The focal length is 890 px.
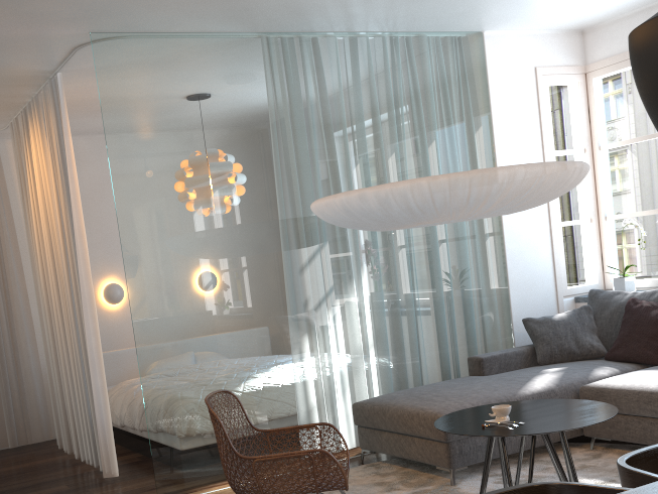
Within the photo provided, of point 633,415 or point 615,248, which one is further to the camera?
point 615,248

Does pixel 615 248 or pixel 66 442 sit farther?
pixel 615 248

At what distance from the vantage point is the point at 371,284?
6050 mm

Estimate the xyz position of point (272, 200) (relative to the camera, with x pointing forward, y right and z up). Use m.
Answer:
(5.72, -0.36, 0.29)

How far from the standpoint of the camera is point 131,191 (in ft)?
17.3

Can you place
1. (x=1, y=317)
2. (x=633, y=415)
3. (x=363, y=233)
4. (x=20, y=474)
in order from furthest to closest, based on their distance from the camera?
(x=1, y=317) > (x=20, y=474) > (x=363, y=233) > (x=633, y=415)

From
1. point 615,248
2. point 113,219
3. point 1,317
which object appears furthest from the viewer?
point 615,248

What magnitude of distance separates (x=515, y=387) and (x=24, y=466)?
157 inches

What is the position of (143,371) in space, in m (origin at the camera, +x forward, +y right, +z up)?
(5.20, -1.10, -0.73)

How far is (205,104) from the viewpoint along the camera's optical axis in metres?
5.54

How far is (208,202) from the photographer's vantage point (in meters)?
5.50

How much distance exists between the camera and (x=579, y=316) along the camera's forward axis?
6.27 meters

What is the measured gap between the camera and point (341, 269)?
5939mm

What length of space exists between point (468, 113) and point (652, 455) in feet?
14.0

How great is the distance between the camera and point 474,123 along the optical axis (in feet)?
21.6

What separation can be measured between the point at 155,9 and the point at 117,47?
0.44 metres

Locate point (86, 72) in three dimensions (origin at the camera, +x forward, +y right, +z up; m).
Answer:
(6.11, -1.64, 1.17)

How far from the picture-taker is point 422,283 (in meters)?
6.26

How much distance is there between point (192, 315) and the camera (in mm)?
5390

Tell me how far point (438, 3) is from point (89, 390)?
135 inches

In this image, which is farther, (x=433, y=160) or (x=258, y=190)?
(x=433, y=160)

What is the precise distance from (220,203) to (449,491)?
221cm

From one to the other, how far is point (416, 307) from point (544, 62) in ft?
7.04
